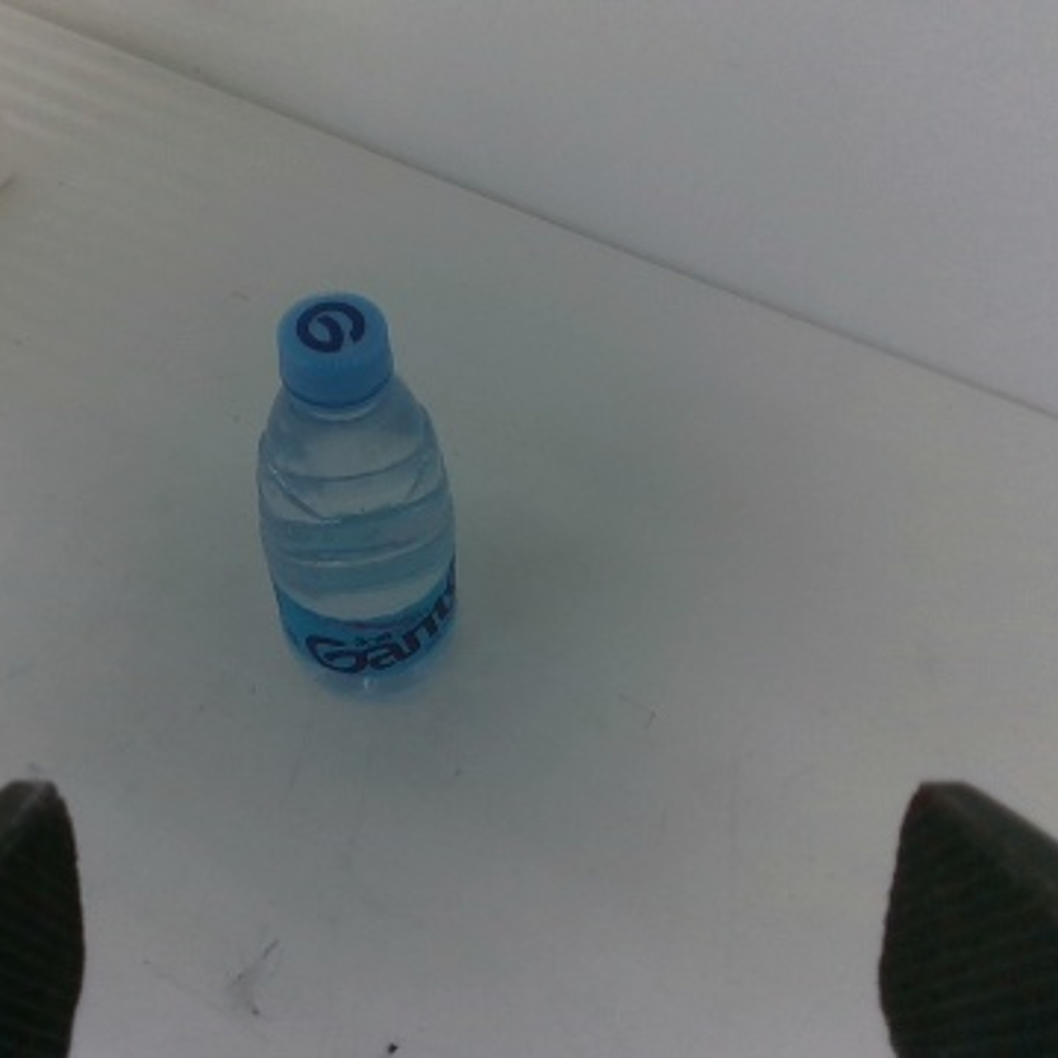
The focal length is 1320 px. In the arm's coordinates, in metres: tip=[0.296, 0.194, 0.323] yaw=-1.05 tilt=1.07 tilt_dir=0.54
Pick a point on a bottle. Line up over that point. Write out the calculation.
Bottle: pixel (357, 486)
Where the gripper would land: below the image
Error right in the image ~ -0.029 m
Error up in the image ~ 0.222 m
Image right, in the arm's axes = (cos(yaw), sin(yaw)) = (cos(-1.05), sin(-1.05)) = (0.498, -0.867)
Image up, in the arm's axes = (-sin(yaw), cos(yaw)) = (0.867, 0.498)
Move = error right * image right + error up * image up = -0.029 * (0.498, -0.867) + 0.222 * (0.867, 0.498) = (0.178, 0.136) m
New position = tip + move = (0.296, 0.194) + (0.178, 0.136) = (0.474, 0.330) m
Length of the move = sqrt(0.178**2 + 0.136**2) = 0.224 m
Lined up to begin with (within 0.02 m)? 0.224 >= 0.02, so no
